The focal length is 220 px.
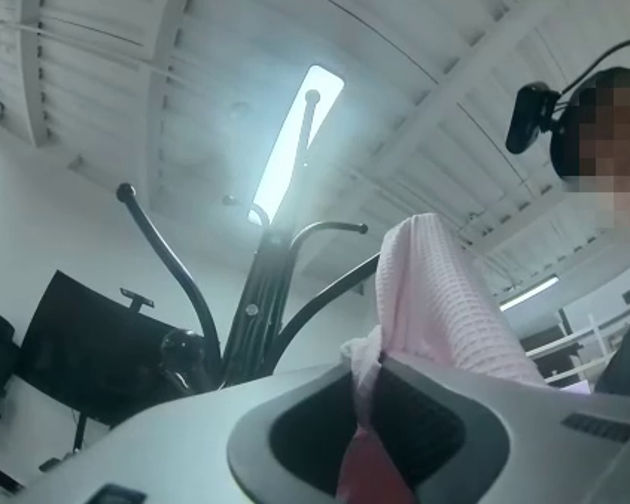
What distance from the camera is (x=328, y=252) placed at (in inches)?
96.94

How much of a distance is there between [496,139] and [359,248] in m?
1.623

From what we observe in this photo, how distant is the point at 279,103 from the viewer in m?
1.358

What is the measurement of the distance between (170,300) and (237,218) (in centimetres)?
97.1

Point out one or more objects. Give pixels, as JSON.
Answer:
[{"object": "cloth", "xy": [441, 301]}]

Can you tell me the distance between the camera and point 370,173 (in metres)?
1.498

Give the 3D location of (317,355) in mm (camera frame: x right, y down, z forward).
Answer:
(6, 1002, 2084)

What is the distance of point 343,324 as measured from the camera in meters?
2.385

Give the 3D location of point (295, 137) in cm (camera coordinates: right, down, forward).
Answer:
(-11.7, -59.8, 112.0)

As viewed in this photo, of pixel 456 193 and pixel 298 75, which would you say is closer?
pixel 298 75

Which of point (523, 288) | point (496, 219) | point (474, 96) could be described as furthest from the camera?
point (523, 288)

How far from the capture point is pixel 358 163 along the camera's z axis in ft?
5.297

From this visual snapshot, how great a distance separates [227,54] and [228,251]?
1.694 m

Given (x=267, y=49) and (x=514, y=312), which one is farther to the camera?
(x=514, y=312)

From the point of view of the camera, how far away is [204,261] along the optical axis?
210.9 cm

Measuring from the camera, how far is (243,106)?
4.608 feet

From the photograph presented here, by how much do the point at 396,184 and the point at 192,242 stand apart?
196.6 centimetres

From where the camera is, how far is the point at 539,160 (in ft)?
3.818
